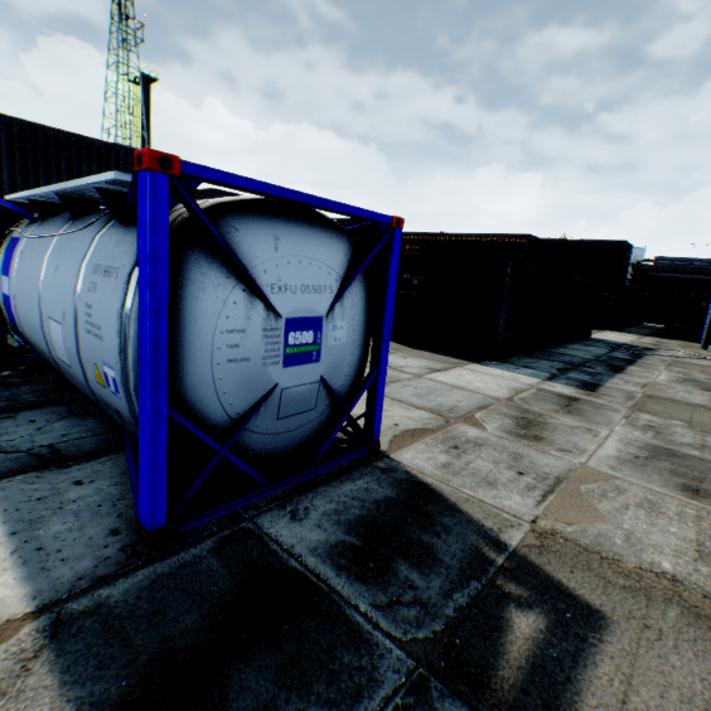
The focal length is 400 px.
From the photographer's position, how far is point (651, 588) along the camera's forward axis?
3.33m

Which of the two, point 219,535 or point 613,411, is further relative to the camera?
point 613,411

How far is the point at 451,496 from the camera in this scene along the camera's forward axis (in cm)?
447

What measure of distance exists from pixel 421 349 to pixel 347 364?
8.47 meters

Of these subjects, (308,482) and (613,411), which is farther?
(613,411)

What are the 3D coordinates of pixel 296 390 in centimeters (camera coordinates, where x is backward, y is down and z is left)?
(-418, 35, 60)

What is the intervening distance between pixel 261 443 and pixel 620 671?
129 inches

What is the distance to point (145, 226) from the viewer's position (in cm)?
287

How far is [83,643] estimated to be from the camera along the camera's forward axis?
2.54 meters

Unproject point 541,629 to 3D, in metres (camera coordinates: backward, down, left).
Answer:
(-2.86, 1.92, -1.31)

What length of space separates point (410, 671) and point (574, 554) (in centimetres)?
204

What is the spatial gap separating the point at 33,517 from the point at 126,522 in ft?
2.55

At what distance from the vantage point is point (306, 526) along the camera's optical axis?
3774 millimetres

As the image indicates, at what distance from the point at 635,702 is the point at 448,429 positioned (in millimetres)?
4103

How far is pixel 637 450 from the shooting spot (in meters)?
6.19

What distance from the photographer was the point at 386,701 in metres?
2.32

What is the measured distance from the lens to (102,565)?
314 centimetres

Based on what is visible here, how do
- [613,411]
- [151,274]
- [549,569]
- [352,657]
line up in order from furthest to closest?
[613,411], [549,569], [151,274], [352,657]

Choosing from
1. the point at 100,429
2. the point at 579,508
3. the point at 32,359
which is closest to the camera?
the point at 579,508

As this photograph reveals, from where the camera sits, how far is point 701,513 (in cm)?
453

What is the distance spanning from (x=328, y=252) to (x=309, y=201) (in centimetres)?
62

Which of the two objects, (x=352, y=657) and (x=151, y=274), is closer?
(x=352, y=657)

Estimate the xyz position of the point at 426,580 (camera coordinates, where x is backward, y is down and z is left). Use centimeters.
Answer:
(-323, 177, -57)
